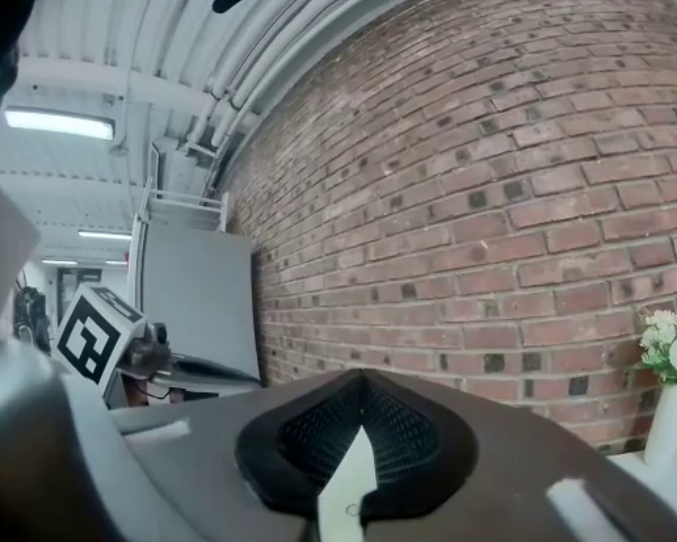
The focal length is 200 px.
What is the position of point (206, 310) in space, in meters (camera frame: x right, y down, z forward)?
(-0.585, 0.168, 0.807)

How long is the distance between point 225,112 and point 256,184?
0.705 m

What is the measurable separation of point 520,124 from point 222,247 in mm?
1166

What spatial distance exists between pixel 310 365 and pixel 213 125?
189.1 cm

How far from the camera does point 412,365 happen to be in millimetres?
443

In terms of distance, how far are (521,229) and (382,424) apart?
43.3 cm

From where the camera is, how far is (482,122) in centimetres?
34.0

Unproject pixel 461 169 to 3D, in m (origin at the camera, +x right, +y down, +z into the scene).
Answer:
(0.279, -0.241, 0.384)

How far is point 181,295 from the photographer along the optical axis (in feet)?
2.423

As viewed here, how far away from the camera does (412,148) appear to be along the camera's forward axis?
0.475m

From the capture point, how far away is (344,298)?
61.9 cm

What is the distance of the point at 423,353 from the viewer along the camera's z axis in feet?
1.402

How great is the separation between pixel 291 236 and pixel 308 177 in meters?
0.260

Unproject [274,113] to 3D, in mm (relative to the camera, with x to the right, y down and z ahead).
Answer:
(-486, -1125, 1217)

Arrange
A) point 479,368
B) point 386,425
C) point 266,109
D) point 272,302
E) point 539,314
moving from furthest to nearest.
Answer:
1. point 266,109
2. point 272,302
3. point 479,368
4. point 539,314
5. point 386,425

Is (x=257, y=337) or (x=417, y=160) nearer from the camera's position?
(x=417, y=160)

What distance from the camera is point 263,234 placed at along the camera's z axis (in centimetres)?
107.9

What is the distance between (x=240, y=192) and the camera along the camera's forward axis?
1470mm

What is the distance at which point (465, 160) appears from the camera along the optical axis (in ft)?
1.232

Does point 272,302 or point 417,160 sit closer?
point 417,160

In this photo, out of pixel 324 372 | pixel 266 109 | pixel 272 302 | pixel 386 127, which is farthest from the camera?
pixel 266 109

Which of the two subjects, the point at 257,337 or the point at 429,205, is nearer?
the point at 429,205

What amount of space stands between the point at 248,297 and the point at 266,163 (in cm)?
81.7
